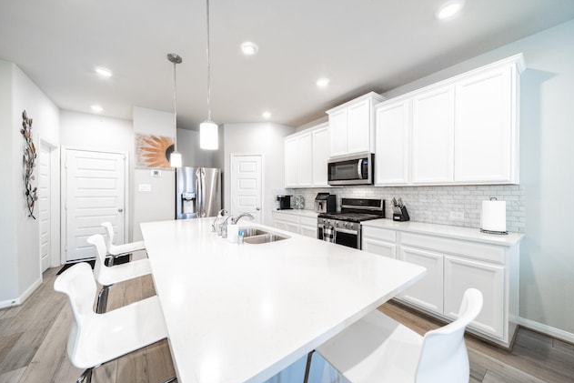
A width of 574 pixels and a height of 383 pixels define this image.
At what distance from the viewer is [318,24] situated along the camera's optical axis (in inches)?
75.7

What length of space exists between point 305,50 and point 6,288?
4.09m

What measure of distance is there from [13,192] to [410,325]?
4415 mm

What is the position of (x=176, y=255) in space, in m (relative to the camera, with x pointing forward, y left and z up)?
(1.51, 0.74, -0.43)

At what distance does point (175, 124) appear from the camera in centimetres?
388

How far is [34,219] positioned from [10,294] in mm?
927

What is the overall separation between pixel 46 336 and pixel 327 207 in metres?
3.52

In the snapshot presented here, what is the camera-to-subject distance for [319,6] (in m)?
1.74

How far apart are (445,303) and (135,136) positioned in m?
4.82

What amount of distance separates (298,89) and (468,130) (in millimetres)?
2054

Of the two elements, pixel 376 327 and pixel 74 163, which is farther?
pixel 74 163

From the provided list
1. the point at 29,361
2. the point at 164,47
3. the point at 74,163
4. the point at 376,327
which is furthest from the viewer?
the point at 74,163

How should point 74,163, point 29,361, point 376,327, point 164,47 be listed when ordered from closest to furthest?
point 376,327 → point 29,361 → point 164,47 → point 74,163

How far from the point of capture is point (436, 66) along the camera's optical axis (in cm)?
256

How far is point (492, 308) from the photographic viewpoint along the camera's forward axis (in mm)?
1813

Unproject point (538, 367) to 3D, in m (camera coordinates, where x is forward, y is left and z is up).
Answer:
(1.62, -1.83, -1.28)

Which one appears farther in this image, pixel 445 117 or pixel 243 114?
pixel 243 114

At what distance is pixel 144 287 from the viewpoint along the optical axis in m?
2.97

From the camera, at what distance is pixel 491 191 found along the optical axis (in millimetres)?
2239

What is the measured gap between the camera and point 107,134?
427cm

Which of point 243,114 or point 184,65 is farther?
point 243,114

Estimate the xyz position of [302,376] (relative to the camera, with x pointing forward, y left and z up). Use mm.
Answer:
(1143, -80, -945)

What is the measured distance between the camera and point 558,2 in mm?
1691
